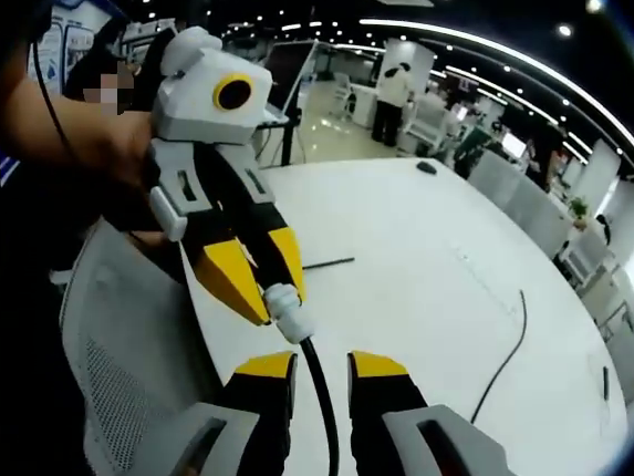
Q1. Using depth, how far is the spot at [382, 281] from the spot at [426, 174]? Report lengths in cm. Digits only.
A1. 67.2

Q2. What is the depth value of the spot at [382, 281]? Report lengths in cm. Digits only.
A2. 42.3

Q3. Distance of the spot at [426, 174] from the lens? Report lengths in cm. Digits only.
A3. 88.6

Q4. Camera-wise, the spot at [163, 166] or the spot at [423, 187], which is closer?
A4. spot at [163, 166]

